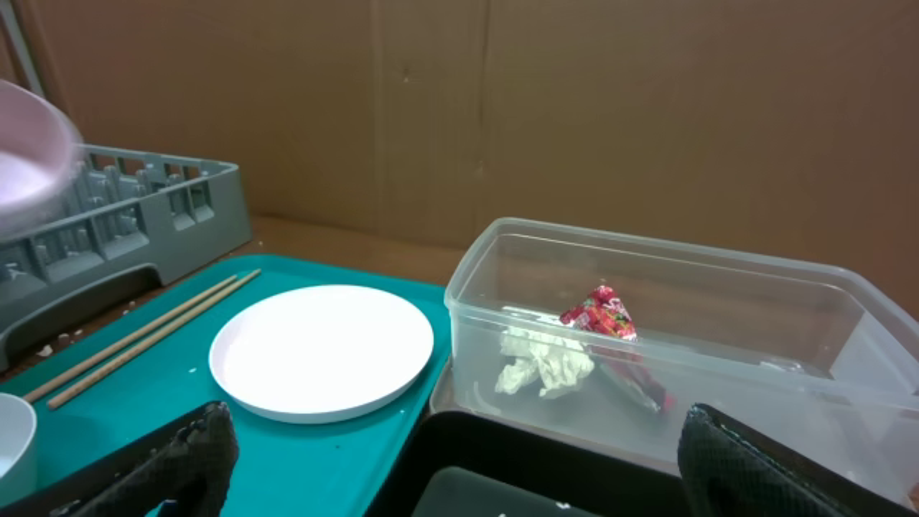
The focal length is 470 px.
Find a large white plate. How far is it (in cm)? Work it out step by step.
Pixel: (323, 351)
Edge pixels: (210, 354), (430, 354)
Apparent size = 430 - 210 = 220 px
Real size ≈ 17.8 cm
Depth = focal length × real size / apparent size = 470 × 17.8 / 220 = 38.0 cm
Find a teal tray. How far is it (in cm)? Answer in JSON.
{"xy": [310, 471], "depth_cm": 30.4}
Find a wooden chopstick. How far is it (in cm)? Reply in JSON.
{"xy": [154, 338], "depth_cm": 41.4}
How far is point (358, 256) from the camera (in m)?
0.623
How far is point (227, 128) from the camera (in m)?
0.709
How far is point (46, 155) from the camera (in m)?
0.342
